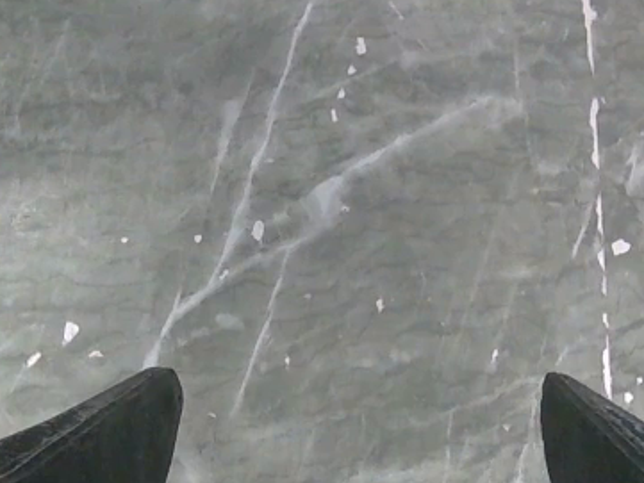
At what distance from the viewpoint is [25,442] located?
0.105 m

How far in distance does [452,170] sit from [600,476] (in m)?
0.167

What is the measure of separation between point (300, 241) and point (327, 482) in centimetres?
8.1

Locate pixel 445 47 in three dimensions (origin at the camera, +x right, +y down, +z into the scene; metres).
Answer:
(0.048, -0.075, 0.276)

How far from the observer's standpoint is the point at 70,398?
21.5cm

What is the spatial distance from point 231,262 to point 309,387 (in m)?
0.049

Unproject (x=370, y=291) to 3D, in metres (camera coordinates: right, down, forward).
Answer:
(0.017, 0.018, 0.244)

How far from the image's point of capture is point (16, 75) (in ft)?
0.773

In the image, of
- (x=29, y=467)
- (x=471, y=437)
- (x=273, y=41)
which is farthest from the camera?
(x=273, y=41)

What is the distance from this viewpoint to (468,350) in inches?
9.70

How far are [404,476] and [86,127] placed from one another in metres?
0.155

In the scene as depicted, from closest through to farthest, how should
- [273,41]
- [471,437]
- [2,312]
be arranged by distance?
[2,312] → [471,437] → [273,41]

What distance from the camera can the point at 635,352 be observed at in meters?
0.262

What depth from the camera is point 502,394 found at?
0.804 feet

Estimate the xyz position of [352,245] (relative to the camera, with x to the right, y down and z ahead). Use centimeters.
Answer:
(1.1, 0.2, 24.7)

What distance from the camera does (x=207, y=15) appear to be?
25.6cm

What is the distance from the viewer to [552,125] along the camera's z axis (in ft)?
0.912

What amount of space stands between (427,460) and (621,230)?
0.405 ft

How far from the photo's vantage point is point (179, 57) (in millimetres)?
250

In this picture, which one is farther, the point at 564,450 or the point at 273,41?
the point at 273,41

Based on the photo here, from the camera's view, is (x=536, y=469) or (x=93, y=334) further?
(x=536, y=469)

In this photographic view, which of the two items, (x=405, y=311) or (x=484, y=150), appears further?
(x=484, y=150)

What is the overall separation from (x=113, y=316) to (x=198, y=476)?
57mm
